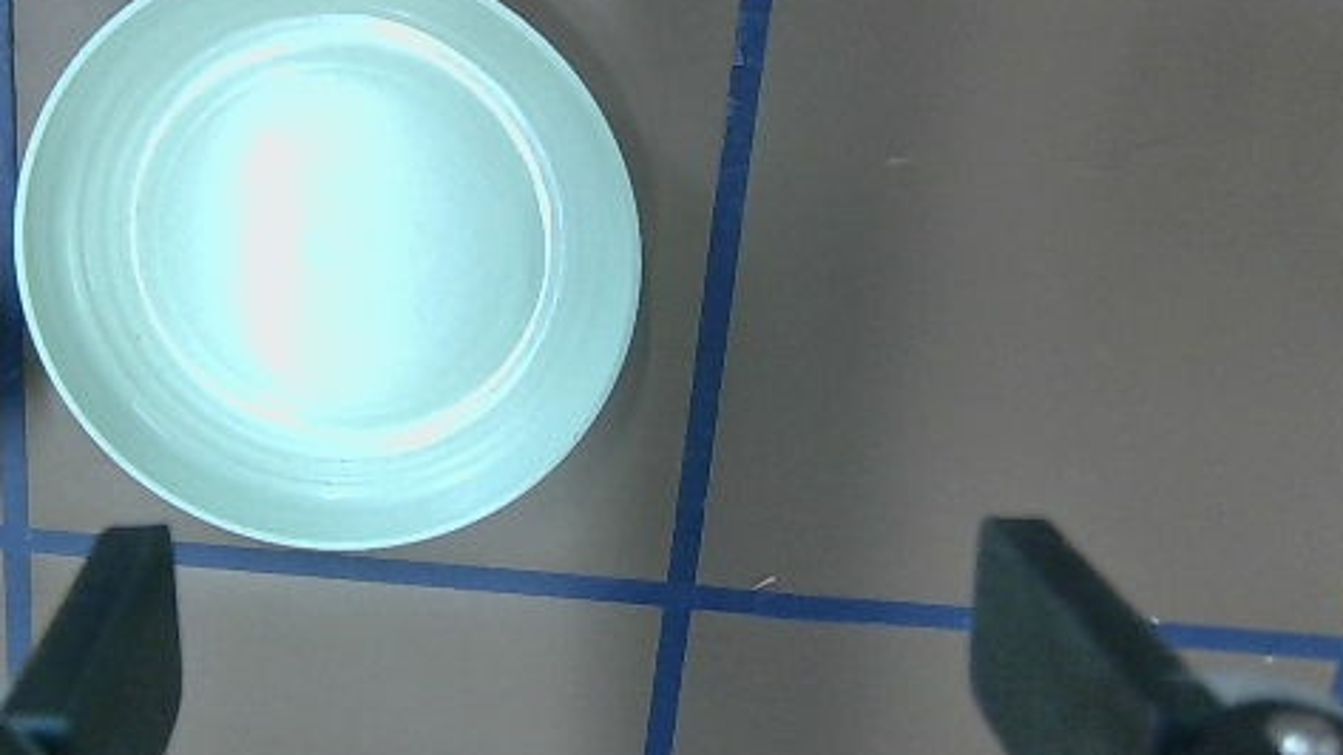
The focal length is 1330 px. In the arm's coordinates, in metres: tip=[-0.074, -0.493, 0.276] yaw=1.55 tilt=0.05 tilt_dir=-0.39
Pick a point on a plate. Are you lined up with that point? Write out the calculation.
Plate: at (325, 231)
Spot straight below the gripper: (549, 134)
Gap right in the image: about -0.073 m
Gap up in the image: about -0.033 m
Image right, in the arm's axes = (cos(yaw), sin(yaw)) = (cos(1.55), sin(1.55)) = (0.021, 1.000)
Image up, in the arm's axes = (-sin(yaw), cos(yaw)) = (-1.000, 0.021)
Move = gap right * image right + gap up * image up = -0.073 * (0.021, 1.000) + (-0.033) * (-1.000, 0.021) = (0.031, -0.074) m
Goal = tip + move = (-0.074, -0.493) + (0.031, -0.074) = (-0.043, -0.567) m
Distance to move = sqrt(0.031^2 + (-0.074)^2) = 0.080 m
Lined up (within 0.02 m)? 0.080 >= 0.02, so no
